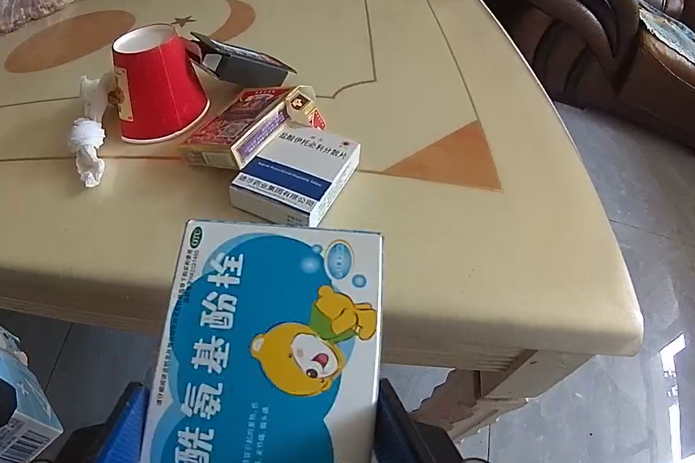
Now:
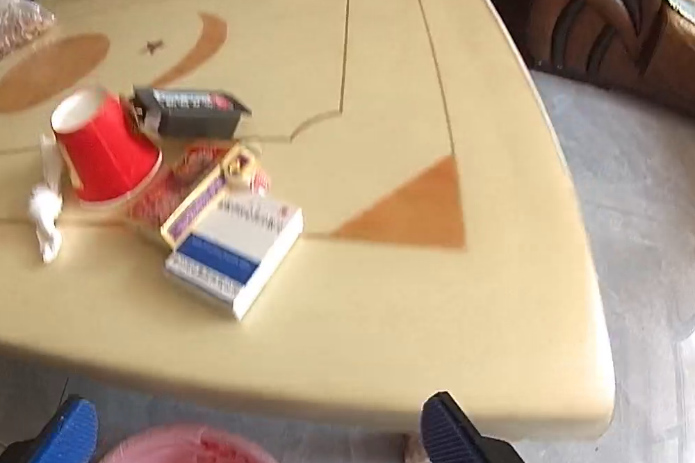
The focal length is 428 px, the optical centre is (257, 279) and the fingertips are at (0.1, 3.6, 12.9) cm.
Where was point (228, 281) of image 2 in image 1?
[301, 197]
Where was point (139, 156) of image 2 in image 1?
[192, 96]
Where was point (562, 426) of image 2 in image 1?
[603, 340]
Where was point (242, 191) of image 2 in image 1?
[302, 127]
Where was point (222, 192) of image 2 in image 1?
[284, 125]
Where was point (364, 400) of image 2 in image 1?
[436, 309]
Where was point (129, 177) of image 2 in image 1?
[181, 115]
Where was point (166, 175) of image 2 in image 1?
[220, 114]
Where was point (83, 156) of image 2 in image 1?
[143, 83]
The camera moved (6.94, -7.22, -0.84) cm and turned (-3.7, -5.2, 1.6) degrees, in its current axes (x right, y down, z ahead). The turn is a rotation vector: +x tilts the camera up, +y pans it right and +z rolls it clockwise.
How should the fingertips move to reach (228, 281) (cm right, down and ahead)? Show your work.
In image 1: (301, 197)
Lens distortion: small
Without the rotation = (301, 197) rotated by (3.7, 5.2, -1.6) degrees = (339, 165)
Shift in y = 165 − 281 = -116 px
Pixels from centre = 165 − 279 = -114 px
Depth = (focal length × move down − pixels from centre × move ahead) / shift = (428 × (-7.22) − (-114) × (-0.84)) / (-116) = (-3090.16 − 95.76) / (-116) = -3185.92 / (-116) = 27.5 cm
Right of the camera = (x − centre x) × depth / focal length = (228 − 257) × 27.5 / 428 = -1.9 cm
Down from the camera = (y − centre y) × depth / focal length = (281 − 279) × 27.5 / 428 = 0.1 cm
From the fingertips = (right, down, depth) − fingertips = (-1.9, 0.1, 27.5) − (0.1, 3.6, 12.9) = (-2.0, -3.5, 14.6) cm
Would the fingertips close on that exact spot? no
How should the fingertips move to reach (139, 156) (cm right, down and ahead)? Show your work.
In image 1: (192, 96)
Lens distortion: too large to triangulate
Depth by eye ≈ 33.4 cm
Right of the camera ≈ -9.8 cm
Down from the camera ≈ -10.2 cm
From the fingertips = (right, down, depth) − fingertips = (-9.8, -10.2, 33.4) − (0.1, 3.6, 12.9) = (-9.9, -13.8, 20.5) cm
Would the fingertips close on that exact spot? no
